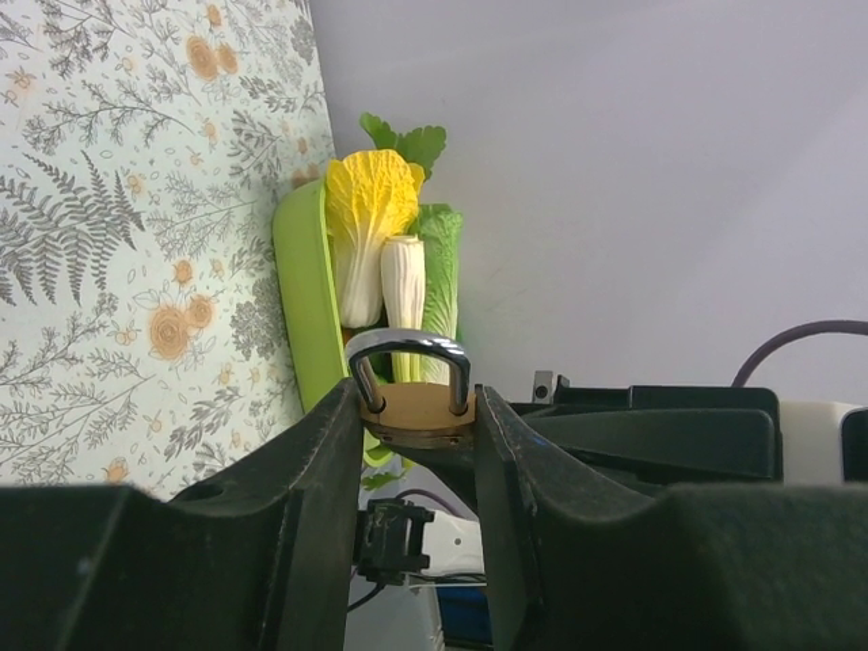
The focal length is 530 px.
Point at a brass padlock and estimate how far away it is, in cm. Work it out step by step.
Location: (417, 414)
Opposite edges: (360, 388), (468, 388)
Span in the image = 468 − 360 = 108 px
Actual span ≈ 2.8 cm
Depth = focal length × actual span ÷ span in the image = 530 × 2.8 ÷ 108 = 13.7 cm
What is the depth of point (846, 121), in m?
0.59
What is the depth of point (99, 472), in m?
0.38
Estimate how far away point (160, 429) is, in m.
0.43
